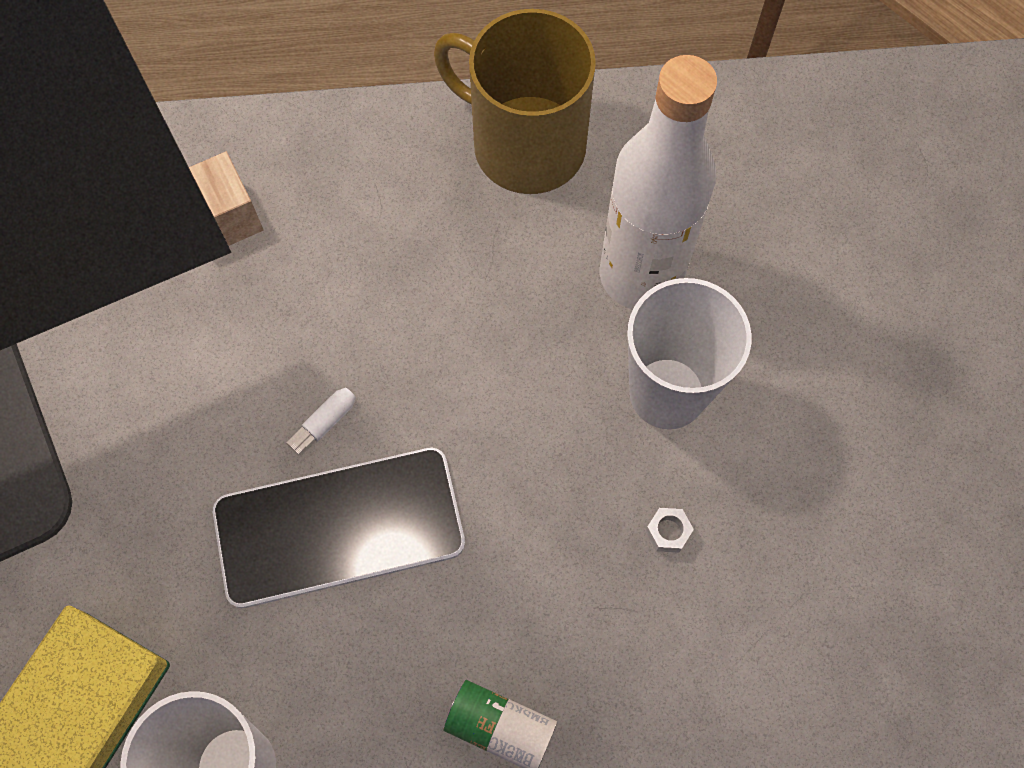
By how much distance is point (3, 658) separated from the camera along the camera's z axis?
2.391 ft

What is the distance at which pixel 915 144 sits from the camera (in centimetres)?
85.5

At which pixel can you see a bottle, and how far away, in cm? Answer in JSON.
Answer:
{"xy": [661, 186], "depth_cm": 66.3}

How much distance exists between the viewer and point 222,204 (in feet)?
2.588

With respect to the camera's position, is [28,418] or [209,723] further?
[28,418]

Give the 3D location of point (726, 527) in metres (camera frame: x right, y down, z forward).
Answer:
(0.140, 0.094, 0.757)

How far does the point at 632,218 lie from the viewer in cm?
69.7

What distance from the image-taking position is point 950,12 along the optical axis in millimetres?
1465

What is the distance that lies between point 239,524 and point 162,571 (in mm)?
58

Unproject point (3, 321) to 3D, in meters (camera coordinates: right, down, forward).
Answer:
(-0.288, -0.035, 0.658)

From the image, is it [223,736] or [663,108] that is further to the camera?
[223,736]

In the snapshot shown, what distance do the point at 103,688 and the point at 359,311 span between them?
294mm

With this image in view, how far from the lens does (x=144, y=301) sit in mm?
812

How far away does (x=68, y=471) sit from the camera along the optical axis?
770 millimetres

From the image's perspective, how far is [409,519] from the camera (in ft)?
2.462

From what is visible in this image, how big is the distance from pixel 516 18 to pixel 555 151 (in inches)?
3.59

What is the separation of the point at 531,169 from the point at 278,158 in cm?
19.1

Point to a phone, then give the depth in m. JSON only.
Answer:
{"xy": [337, 527], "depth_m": 0.749}

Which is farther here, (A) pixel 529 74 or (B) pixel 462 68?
(B) pixel 462 68
